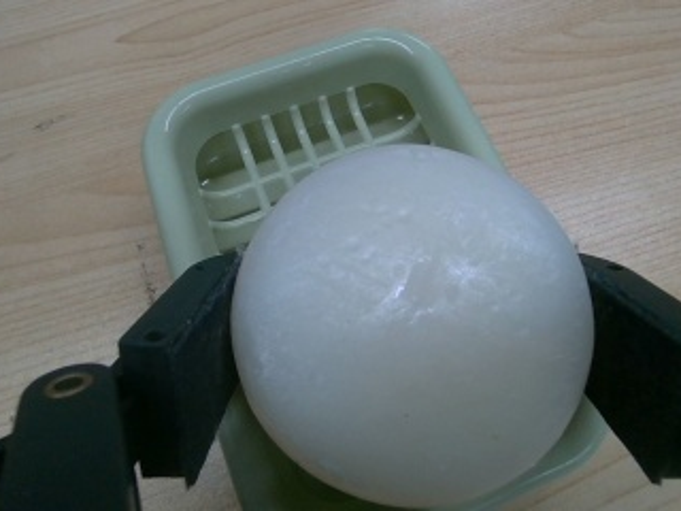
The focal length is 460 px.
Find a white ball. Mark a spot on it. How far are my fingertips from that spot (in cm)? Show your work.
Where the fingertips would meet: pixel (395, 282), depth ≈ 11.2 cm
White ball: pixel (411, 309), depth ≈ 6.8 cm
Forward = object depth - fingertip depth = 6.8 - 11.2 = -4.4 cm
Right of the fingertips ≈ -0.2 cm
Down from the fingertips ≈ 0.1 cm
Total distance = sqrt(forward^2 + right^2 + down^2) = sqrt((-4.4)^2 + (-0.2)^2 + 0.1^2) = 4.4 cm
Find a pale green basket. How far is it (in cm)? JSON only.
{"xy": [358, 92], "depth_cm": 13.6}
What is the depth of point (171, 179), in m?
0.114
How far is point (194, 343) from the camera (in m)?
0.070
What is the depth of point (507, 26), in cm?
16.9
